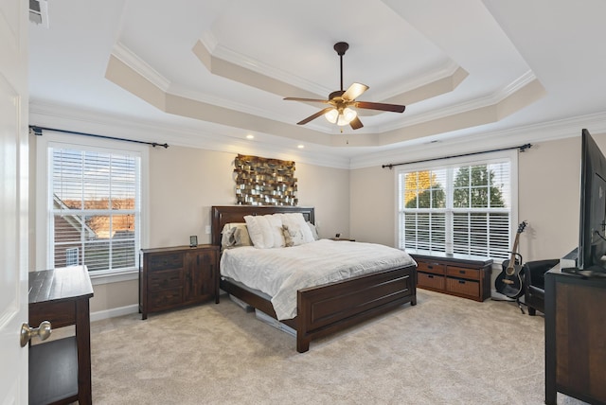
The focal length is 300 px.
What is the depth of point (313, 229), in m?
5.09
